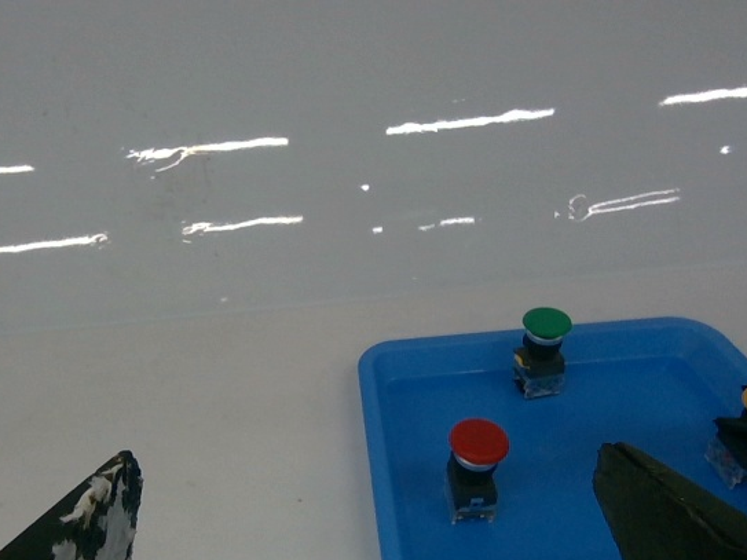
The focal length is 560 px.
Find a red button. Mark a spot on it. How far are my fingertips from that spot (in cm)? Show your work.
Where the fingertips would meet: pixel (371, 468), depth ≈ 10.0 cm
Red button: pixel (478, 440), depth ≈ 36.1 cm
Ahead = object depth - fingertip depth = 36.1 - 10.0 = 26.1 cm
Right of the fingertips ≈ 9.2 cm
Down from the fingertips ≈ 4.2 cm
Distance = √(ahead² + right² + down²) = √(26.1² + 9.2² + 4.2²) = 28.0 cm
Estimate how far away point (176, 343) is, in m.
0.617
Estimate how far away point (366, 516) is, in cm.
41.3
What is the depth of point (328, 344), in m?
0.587
